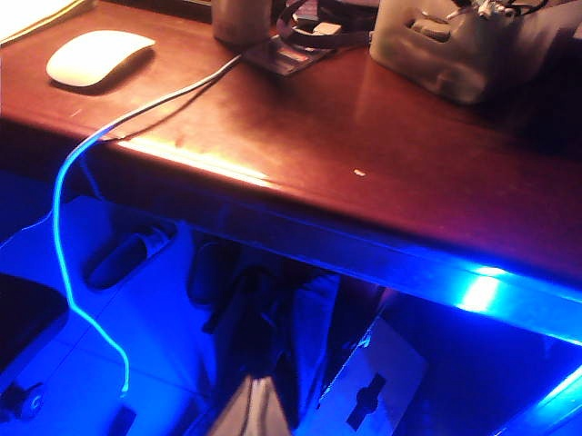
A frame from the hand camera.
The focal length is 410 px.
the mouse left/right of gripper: left
